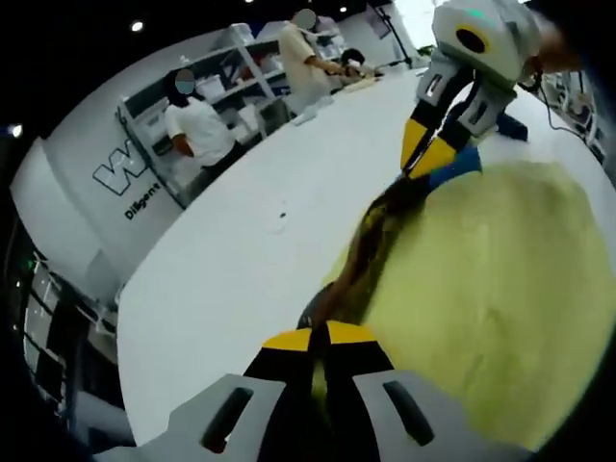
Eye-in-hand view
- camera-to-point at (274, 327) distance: 0.2 meters
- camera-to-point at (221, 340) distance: 0.2 meters
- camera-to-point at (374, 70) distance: 1.4 meters
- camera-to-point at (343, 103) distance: 0.8 meters
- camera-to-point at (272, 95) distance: 2.0 meters
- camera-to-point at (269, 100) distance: 2.0 meters
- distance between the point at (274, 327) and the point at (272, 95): 2.5 meters
